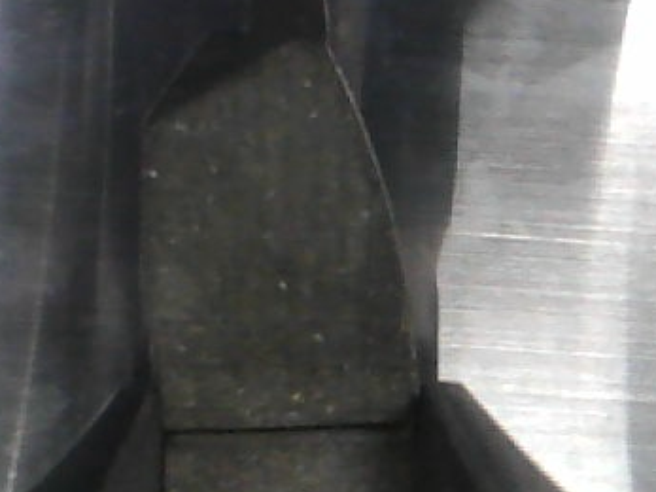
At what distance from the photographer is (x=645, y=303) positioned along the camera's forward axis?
143 mm

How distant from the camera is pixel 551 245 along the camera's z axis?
0.456 feet

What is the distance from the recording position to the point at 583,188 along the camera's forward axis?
138 millimetres

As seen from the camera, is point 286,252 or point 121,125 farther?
point 121,125

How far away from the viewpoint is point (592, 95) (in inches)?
5.22

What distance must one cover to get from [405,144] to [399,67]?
0.011m

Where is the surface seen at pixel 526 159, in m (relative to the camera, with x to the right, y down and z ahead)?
(0.028, -0.012, 0.135)

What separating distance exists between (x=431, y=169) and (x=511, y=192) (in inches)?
0.48

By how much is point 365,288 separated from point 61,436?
0.058 m

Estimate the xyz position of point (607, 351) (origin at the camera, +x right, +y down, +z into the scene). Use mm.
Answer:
(42, 16, 144)

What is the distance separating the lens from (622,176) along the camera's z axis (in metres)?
0.139

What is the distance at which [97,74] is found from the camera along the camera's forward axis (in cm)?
12.9

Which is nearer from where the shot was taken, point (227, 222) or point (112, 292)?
point (227, 222)

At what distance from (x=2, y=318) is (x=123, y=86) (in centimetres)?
3.9

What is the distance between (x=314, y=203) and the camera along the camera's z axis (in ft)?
0.356

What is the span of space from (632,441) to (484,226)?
0.041 m

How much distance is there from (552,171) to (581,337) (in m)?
0.026

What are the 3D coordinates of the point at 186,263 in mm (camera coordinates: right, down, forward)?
(-17, 2, 109)

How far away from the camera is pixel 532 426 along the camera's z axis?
145mm

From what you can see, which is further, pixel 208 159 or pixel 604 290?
pixel 604 290

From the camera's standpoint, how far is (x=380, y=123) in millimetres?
132
